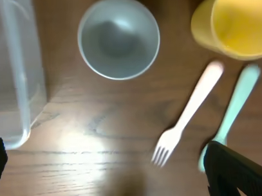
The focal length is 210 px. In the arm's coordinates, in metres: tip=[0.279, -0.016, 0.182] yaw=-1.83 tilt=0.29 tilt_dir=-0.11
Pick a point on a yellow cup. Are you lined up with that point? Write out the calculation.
Yellow cup: at (246, 12)
Where the gripper would land: (108, 85)
Error right in the picture ~ 0.154 m
Error up in the picture ~ 0.091 m
Picture right, in the arm's axes = (cos(yaw), sin(yaw)) = (cos(-1.83), sin(-1.83)) = (-0.256, -0.967)
Picture up, in the arm's axes = (-sin(yaw), cos(yaw)) = (0.967, -0.256)
Move = error right * picture right + error up * picture up = 0.154 * (-0.256, -0.967) + 0.091 * (0.967, -0.256) = (0.049, -0.172) m
Goal = tip + move = (0.279, -0.016) + (0.049, -0.172) = (0.328, -0.188) m
Distance to move = sqrt(0.049**2 + (-0.172)**2) = 0.179 m
Lined up (within 0.02 m)? 0.179 >= 0.02, so no
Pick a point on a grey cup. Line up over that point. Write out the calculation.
Grey cup: at (118, 37)
Where the gripper would land: (108, 85)
Error right in the picture ~ 0.013 m
Error up in the picture ~ 0.064 m
Picture right, in the arm's axes = (cos(yaw), sin(yaw)) = (cos(-1.83), sin(-1.83)) = (-0.256, -0.967)
Picture up, in the arm's axes = (-sin(yaw), cos(yaw)) = (0.967, -0.256)
Move = error right * picture right + error up * picture up = 0.013 * (-0.256, -0.967) + 0.064 * (0.967, -0.256) = (0.059, -0.029) m
Goal = tip + move = (0.279, -0.016) + (0.059, -0.029) = (0.338, -0.045) m
Distance to move = sqrt(0.059**2 + (-0.029)**2) = 0.066 m
Lined up already (within 0.02 m)? 0.066 >= 0.02, so no
